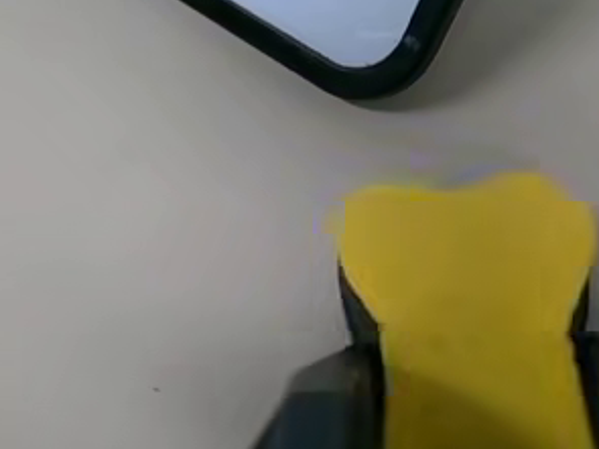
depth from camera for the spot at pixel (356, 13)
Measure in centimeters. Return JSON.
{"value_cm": 10.8}
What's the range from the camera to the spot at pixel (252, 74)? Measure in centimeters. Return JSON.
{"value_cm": 11.9}
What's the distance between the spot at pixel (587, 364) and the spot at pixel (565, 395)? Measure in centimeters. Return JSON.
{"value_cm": 0.6}
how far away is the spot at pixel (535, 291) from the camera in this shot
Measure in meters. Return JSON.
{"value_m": 0.091}
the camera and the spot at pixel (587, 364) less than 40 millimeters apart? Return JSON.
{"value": false}
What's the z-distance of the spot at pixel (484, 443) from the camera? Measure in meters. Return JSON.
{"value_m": 0.085}
